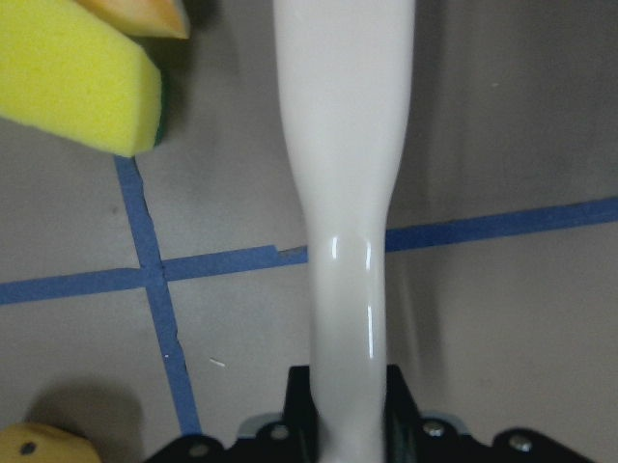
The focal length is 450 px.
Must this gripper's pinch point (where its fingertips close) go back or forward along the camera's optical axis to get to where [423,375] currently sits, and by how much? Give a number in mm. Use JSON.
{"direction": "forward", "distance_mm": 43}

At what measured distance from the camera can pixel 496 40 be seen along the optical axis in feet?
0.554

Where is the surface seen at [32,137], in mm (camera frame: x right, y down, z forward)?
(-115, -37, 181)

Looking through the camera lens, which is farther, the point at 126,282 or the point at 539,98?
the point at 126,282

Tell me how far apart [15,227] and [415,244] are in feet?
0.560

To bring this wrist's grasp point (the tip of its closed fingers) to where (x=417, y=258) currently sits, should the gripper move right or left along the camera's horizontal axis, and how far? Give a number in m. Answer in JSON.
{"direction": "right", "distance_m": 0.033}

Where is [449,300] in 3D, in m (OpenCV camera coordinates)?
(0.058, 0.031, 0.194)

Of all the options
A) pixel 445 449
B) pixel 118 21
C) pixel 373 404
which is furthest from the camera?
pixel 118 21

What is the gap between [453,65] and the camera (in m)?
0.171

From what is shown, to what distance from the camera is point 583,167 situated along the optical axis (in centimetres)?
17.9

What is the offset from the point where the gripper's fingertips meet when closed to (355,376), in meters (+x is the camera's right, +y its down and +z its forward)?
(0.001, -0.018, -0.032)

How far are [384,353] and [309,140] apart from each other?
6.6cm

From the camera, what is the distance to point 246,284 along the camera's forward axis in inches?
7.65

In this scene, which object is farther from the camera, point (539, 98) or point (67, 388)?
point (67, 388)

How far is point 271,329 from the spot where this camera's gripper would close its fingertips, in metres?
0.052

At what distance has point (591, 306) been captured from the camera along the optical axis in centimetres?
19.3

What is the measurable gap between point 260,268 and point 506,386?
12.4 centimetres

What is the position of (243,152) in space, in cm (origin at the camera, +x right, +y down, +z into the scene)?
(-2.9, -3.1, 18.1)

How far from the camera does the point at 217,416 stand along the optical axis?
210mm

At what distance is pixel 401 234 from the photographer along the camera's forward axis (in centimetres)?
18.7

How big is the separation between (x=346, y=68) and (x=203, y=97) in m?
0.077

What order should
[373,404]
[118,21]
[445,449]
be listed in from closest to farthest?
[445,449] < [373,404] < [118,21]

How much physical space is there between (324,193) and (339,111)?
0.90 inches

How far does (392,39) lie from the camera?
12.0 centimetres

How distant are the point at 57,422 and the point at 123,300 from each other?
0.075 metres

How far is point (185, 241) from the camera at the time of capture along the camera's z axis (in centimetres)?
19.0

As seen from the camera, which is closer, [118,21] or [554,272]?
[118,21]
